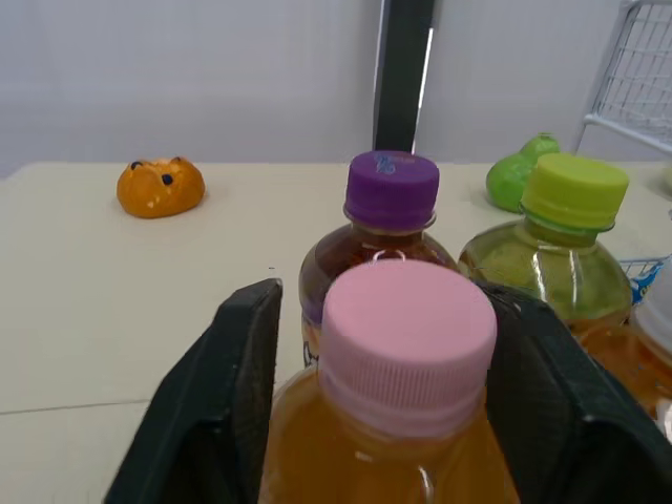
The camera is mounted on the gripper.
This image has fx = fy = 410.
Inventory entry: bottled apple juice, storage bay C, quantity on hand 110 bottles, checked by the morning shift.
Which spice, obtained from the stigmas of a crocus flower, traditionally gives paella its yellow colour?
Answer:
Saffron
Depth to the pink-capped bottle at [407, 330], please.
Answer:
approximately 6.5 centimeters
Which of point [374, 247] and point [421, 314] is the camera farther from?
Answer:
point [374, 247]
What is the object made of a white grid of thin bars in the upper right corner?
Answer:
A wire basket or rack
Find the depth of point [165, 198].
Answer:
approximately 40.6 centimeters
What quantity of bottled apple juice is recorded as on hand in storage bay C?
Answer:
The recorded quantity on hand is 110 bottles.
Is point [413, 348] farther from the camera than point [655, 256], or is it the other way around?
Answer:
point [655, 256]
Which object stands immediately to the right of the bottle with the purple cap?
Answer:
A bottle with a green cap
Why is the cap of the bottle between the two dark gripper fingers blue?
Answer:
The cap of that bottle is pink, not blue.
